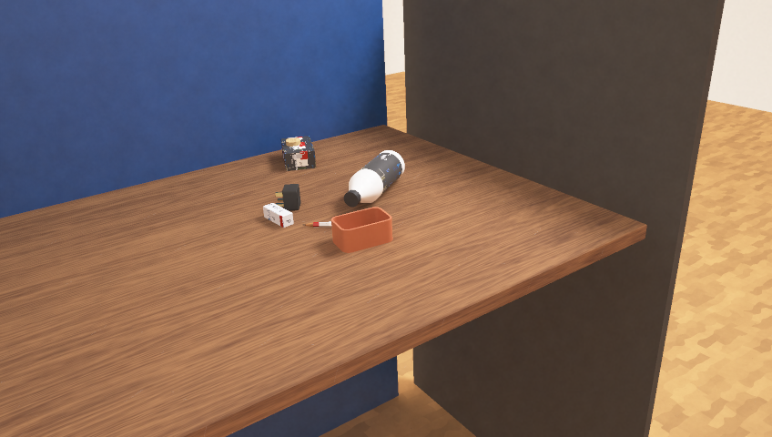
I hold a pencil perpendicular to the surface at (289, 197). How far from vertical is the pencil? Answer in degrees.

About 88 degrees

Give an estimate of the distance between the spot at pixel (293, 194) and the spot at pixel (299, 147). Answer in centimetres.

About 25.8cm

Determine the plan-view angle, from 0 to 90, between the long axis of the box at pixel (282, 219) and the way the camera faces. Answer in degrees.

About 40 degrees

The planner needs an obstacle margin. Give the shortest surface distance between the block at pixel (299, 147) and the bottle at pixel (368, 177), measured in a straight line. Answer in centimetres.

About 15.7cm

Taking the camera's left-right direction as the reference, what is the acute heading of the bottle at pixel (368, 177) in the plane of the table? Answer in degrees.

About 67 degrees

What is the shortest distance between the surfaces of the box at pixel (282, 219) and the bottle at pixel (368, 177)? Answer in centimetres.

About 9.9cm

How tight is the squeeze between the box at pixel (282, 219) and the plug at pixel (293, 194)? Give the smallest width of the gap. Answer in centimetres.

About 1.2cm

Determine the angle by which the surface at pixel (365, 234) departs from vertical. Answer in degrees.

About 0 degrees

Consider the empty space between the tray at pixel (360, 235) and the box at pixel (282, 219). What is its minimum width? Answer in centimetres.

About 10.5cm

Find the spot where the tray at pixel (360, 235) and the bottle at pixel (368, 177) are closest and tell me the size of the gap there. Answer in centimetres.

About 6.0cm

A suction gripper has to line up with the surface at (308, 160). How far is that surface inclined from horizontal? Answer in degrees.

About 90 degrees

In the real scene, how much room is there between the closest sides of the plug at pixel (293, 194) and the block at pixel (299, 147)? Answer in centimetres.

About 18.5cm

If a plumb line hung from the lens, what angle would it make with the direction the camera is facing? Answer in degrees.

About 65 degrees

